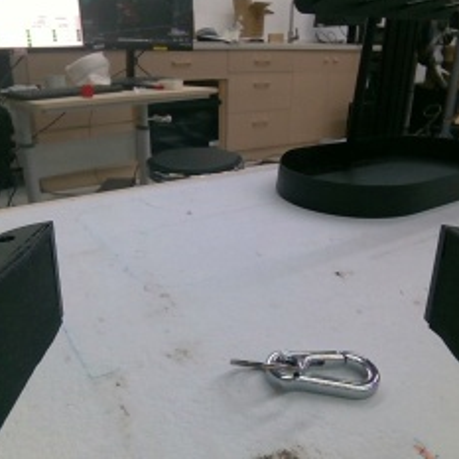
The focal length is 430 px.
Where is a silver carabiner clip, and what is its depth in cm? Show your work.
Position in the image: (316, 371)
Edges: (233, 358), (380, 379)
Apparent size = √((380 − 233)² + (379 − 358)²) = 148 px
Physical size ≈ 6.5 cm
Distance from the camera = focal length × physical size / apparent size = 430 × 6.5 / 148 = 18.9 cm
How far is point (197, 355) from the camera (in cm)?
20.7
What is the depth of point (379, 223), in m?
0.364
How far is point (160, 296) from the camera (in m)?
0.257
